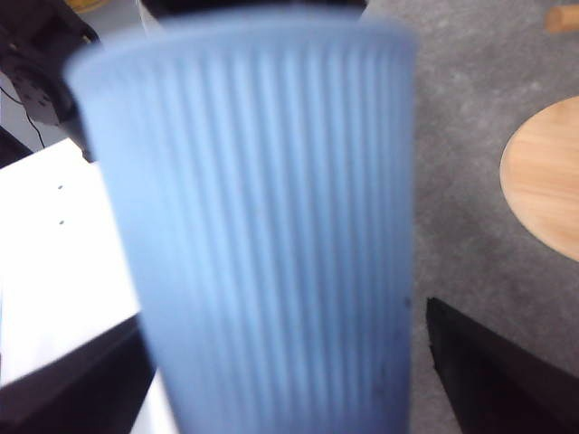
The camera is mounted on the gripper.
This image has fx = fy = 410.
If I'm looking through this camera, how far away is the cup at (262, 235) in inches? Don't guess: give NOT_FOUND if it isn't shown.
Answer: 2.7
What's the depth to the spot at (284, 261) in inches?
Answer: 2.7
